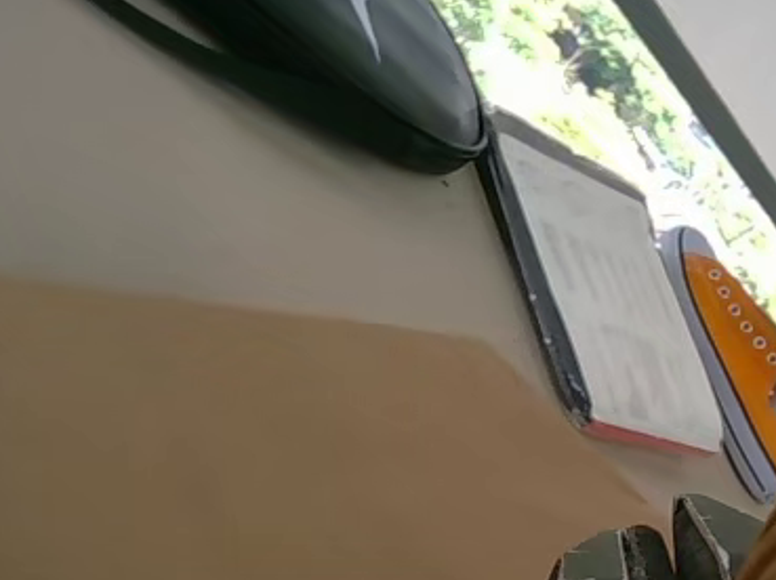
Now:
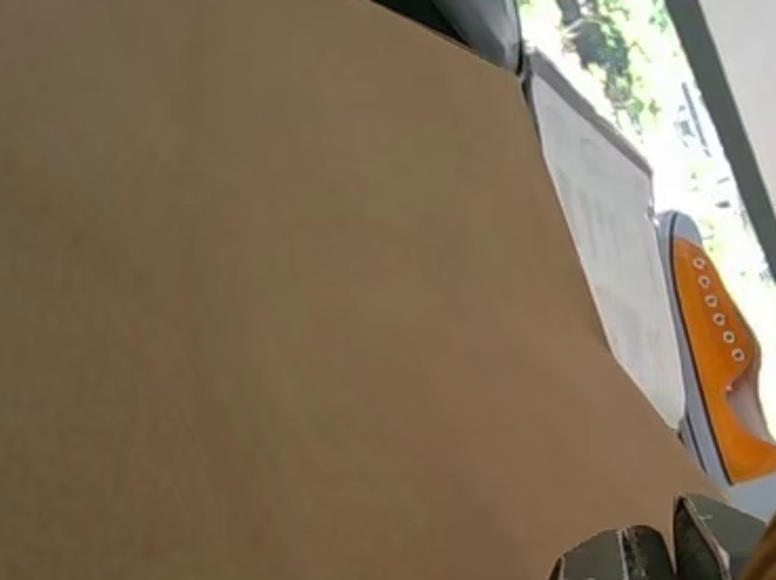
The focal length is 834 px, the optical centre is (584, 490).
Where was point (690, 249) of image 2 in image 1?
[703, 262]
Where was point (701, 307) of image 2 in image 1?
[725, 318]
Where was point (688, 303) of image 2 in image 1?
[711, 316]
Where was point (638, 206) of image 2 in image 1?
[636, 234]
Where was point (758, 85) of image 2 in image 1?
[742, 82]
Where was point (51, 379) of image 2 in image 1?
out of view
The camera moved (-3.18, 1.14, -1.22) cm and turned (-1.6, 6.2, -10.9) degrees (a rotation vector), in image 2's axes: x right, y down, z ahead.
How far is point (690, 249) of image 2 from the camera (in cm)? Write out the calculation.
Match in image 1: (703, 262)
Lens distortion: small
Without the rotation = (703, 262) rotated by (1.6, -6.2, 10.9) degrees = (656, 258)
Parallax in x = 656 − 690 = -34 px
Pixels from centre = 656 − 584 = 72 px
Depth = (focal length × move right − pixels from centre × move ahead) ÷ parallax = (834 × (-3.18) − 72 × (-1.22)) ÷ (-34) = (-2652.12 − (-87.84)) ÷ (-34) = -2564.28 ÷ (-34) = 75.4 cm
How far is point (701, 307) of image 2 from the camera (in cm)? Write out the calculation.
Match in image 1: (725, 318)
Lens distortion: small
Without the rotation = (725, 318) rotated by (1.6, -6.2, 10.9) degrees = (666, 317)
Parallax in x = 666 − 701 = -35 px
Pixels from centre = 666 − 584 = 82 px
Depth = (focal length × move right − pixels from centre × move ahead) ÷ parallax = (834 × (-3.18) − 82 × (-1.22)) ÷ (-35) = (-2652.12 − (-100.04)) ÷ (-35) = -2552.08 ÷ (-35) = 72.9 cm
